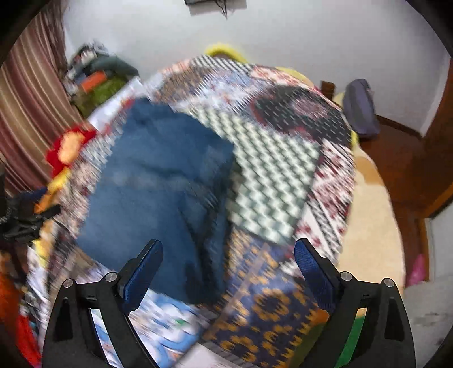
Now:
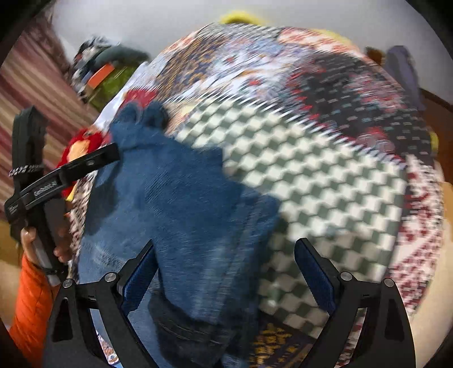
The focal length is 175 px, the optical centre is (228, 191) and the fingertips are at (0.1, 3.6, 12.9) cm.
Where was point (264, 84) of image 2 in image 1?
[234, 103]
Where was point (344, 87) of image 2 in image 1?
[288, 105]
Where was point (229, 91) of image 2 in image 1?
[212, 105]
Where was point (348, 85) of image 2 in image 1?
[290, 104]
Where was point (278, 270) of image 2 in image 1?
[237, 192]
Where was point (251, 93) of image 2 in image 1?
[225, 107]
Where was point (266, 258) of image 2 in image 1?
[229, 185]
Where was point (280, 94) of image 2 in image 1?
[243, 109]
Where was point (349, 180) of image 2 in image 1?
[280, 151]
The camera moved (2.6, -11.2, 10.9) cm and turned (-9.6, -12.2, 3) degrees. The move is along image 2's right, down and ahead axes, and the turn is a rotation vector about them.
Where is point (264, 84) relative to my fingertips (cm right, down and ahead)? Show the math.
Match in image 1: (234, 103)
Lens distortion: large, but it mostly cancels out here
With the camera's turn undone = (234, 103) rotated by (9.6, 12.2, -3) degrees = (269, 58)
Disparity in y = 58 - 84 = -26 px
Pixels from centre = 58 - 191 = -133 px
Depth = (focal length * move down - pixels from centre * move ahead) / disparity = (175 * (-11.2) - (-133) * 10.9) / (-26) = (-1960 - (-1449.7)) / (-26) = -510.3 / (-26) = 19.6 cm
Right of the camera ≈ 4.7 cm
Down from the camera ≈ -14.1 cm
Offset = (right, down, depth) - fingertips = (4.7, -14.1, 19.6) - (0.1, 3.6, 12.9) = (4.6, -17.7, 6.7) cm
Between the fingers? no
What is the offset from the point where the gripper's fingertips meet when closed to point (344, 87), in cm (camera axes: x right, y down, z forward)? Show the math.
Match in image 1: (288, 105)
Lens distortion: too large to triangulate
Depth ≈ 17.4 cm
Right of the camera ≈ 16.7 cm
Down from the camera ≈ -15.0 cm
Offset = (right, down, depth) - fingertips = (16.7, -15.0, 17.4) - (0.1, 3.6, 12.9) = (16.6, -18.6, 4.5) cm
Between the fingers? no
